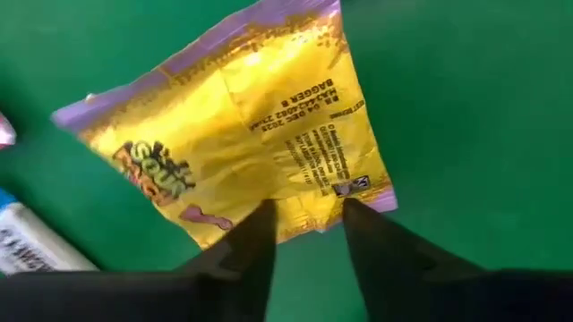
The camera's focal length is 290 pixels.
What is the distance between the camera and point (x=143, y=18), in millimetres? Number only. 81
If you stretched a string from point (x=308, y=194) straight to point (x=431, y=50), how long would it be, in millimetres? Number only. 56
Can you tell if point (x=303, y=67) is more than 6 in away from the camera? No.
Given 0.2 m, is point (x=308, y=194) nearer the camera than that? Yes.
